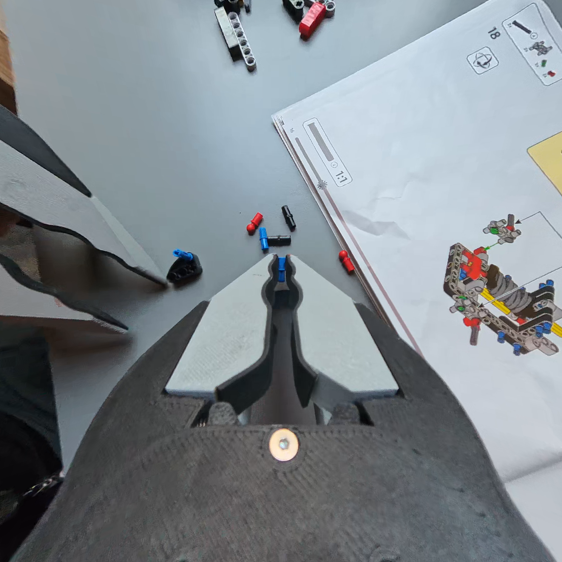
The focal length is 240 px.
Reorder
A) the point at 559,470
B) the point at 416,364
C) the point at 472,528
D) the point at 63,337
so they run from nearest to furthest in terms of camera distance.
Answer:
the point at 472,528, the point at 416,364, the point at 559,470, the point at 63,337

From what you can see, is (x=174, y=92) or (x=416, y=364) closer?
(x=416, y=364)

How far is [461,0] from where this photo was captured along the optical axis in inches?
6.69

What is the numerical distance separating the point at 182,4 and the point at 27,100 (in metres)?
0.148

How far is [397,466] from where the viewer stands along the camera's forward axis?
0.154 feet

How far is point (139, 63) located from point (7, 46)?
2.575 feet

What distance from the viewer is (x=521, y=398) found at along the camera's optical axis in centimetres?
13.0

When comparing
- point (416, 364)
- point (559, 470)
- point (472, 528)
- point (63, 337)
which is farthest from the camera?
point (63, 337)

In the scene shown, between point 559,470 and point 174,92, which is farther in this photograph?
point 174,92

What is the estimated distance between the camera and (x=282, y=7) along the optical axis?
0.183m

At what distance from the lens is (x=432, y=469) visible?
4.6 cm

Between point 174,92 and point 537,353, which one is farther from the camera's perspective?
point 174,92

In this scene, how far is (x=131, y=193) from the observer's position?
0.181 meters

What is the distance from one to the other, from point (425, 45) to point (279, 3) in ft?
0.377

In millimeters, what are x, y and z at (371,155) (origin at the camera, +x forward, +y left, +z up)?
(163, -61, 85)

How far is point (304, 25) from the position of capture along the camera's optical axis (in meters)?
0.172

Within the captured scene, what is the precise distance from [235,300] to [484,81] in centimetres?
22.1

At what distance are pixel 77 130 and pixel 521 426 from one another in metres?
0.355

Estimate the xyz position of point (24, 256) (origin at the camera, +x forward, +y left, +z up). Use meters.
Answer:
(0.979, 1.040, 0.098)

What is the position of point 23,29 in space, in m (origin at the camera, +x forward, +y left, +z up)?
(0.205, 0.219, 0.214)

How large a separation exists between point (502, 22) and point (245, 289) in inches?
10.01

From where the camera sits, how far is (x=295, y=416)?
0.504ft

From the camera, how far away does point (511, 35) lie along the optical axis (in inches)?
6.39
